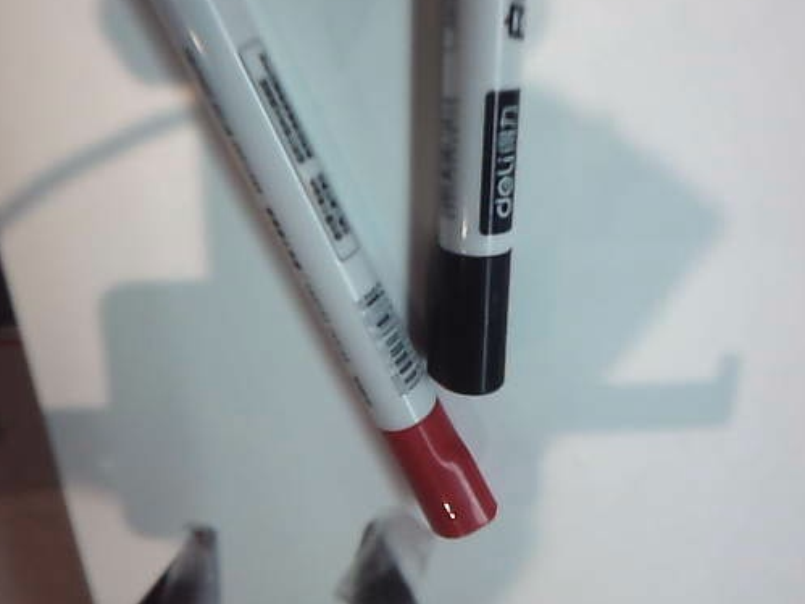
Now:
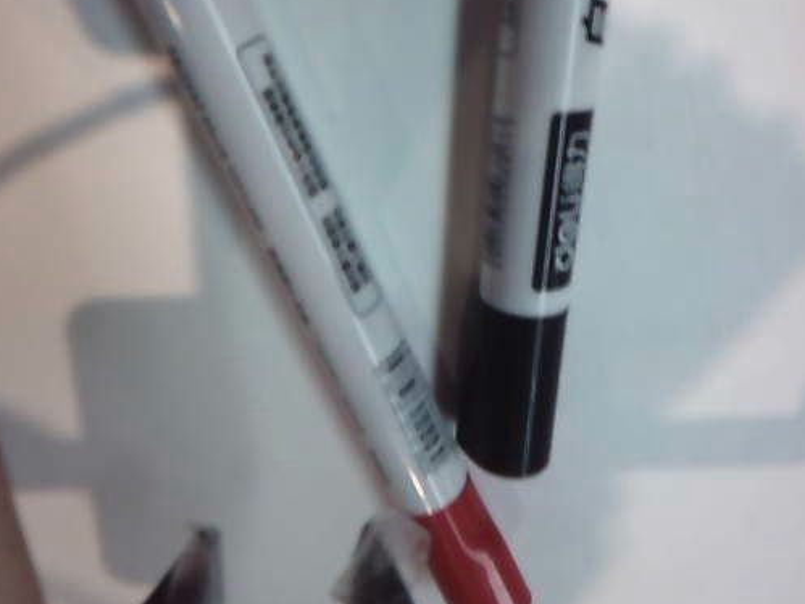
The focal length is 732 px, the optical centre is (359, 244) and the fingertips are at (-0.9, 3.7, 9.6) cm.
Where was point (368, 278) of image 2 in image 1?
[348, 230]
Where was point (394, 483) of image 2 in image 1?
[376, 404]
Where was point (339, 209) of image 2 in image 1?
[322, 174]
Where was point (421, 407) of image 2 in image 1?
[396, 338]
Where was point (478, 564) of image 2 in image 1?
[450, 472]
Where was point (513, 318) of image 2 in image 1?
[467, 257]
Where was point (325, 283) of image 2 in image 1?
[313, 232]
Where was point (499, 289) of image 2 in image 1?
[454, 236]
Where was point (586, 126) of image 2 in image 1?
[514, 102]
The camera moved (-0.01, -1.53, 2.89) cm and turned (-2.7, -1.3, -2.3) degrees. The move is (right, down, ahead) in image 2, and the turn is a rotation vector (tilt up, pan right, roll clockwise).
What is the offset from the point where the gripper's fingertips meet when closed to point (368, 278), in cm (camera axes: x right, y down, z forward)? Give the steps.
Same point in image 1: (348, 230)
Lens distortion: small
With the camera's turn undone = (348, 230) rotated by (2.7, 1.3, 2.3) degrees = (366, 195)
Parallax in y = 195 − 278 = -83 px
Pixels from centre = 195 − 244 = -49 px
Depth = (focal length × move down − pixels from centre × move ahead) / parallax = (732 × (-1.53) − (-49) × 2.89) / (-83) = (-1119.96 − (-141.61)) / (-83) = -978.35 / (-83) = 11.8 cm
Right of the camera = (x − centre x) × depth / focal length = (368 − 359) × 11.8 / 732 = 0.1 cm
Down from the camera = (y − centre y) × depth / focal length = (278 − 244) × 11.8 / 732 = 0.5 cm
From the fingertips = (right, down, depth) − fingertips = (0.1, 0.5, 11.8) − (-0.9, 3.7, 9.6) = (1.0, -3.2, 2.2) cm
Is that point where the fingertips would close? no
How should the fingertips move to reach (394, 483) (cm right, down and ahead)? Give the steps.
Same point in image 1: (376, 404)
Lens distortion: small
With the camera's turn undone = (376, 404) rotated by (2.7, 1.3, 2.3) degrees = (387, 369)
Parallax in y = 369 − 483 = -114 px
Pixels from centre = 369 − 244 = 125 px
Depth = (focal length × move down − pixels from centre × move ahead) / parallax = (732 × (-1.53) − 125 × 2.89) / (-114) = (-1119.96 − 361.25) / (-114) = -1481.21 / (-114) = 13.0 cm
Right of the camera = (x − centre x) × depth / focal length = (394 − 359) × 13.0 / 732 = 0.6 cm
Down from the camera = (y − centre y) × depth / focal length = (483 − 244) × 13.0 / 732 = 4.2 cm
From the fingertips = (right, down, depth) − fingertips = (0.6, 4.2, 13.0) − (-0.9, 3.7, 9.6) = (1.5, 0.5, 3.4) cm
Is that point where the fingertips would close? no
